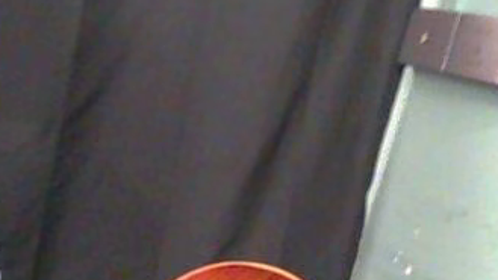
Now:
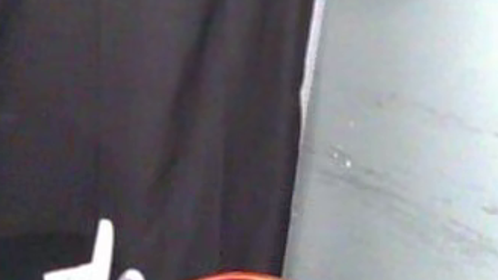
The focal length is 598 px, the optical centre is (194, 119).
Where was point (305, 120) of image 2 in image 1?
[368, 221]
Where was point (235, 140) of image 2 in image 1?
[297, 228]
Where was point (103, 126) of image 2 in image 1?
[175, 198]
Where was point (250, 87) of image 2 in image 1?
[319, 180]
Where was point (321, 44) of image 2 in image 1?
[393, 149]
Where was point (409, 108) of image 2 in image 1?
[478, 228]
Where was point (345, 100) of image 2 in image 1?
[412, 208]
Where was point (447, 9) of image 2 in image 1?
out of view
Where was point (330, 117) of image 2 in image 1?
[394, 221]
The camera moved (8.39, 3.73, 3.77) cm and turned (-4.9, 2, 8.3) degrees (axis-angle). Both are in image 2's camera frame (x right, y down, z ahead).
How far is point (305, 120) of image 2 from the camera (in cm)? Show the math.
In image 1: (368, 221)
Lens distortion: small
Without the rotation = (368, 221) rotated by (4.9, -2, -8.3) degrees = (353, 144)
Disparity in x = 353 - 305 = 48 px
Pixels from centre = 353 - 194 = 159 px
Depth = (focal length * move right - pixels from centre * move ahead) / disparity = (598 * 8.39 - 159 * 3.77) / 48 = (5017.22 - 599.43) / 48 = 4417.79 / 48 = 92.0 cm
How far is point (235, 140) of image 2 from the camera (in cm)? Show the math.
In image 1: (297, 228)
Lens distortion: small
Without the rotation = (297, 228) rotated by (4.9, -2, -8.3) degrees = (285, 161)
Disparity in x = 285 - 235 = 50 px
Pixels from centre = 285 - 194 = 91 px
Depth = (focal length * move right - pixels from centre * move ahead) / disparity = (598 * 8.39 - 91 * 3.77) / 50 = (5017.22 - 343.07) / 50 = 4674.15 / 50 = 93.5 cm
